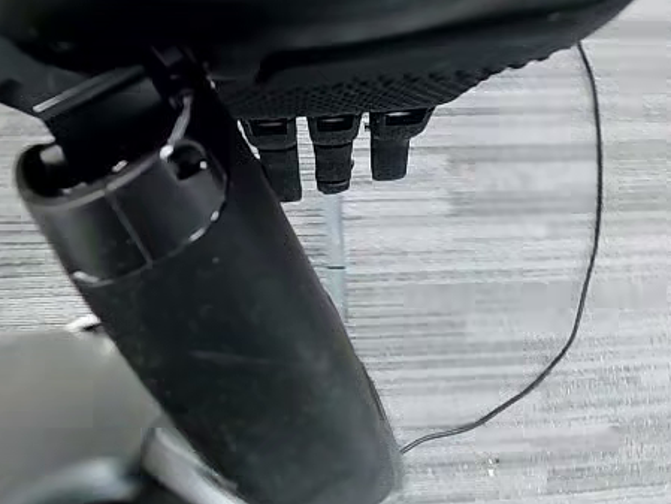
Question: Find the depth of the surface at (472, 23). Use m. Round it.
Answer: 0.06

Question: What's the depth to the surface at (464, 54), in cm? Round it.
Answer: 6

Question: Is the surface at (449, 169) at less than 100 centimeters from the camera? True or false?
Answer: True.

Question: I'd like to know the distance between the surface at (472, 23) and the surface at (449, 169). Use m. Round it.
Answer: 0.70

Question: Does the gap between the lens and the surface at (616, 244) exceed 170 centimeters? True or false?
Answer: False.

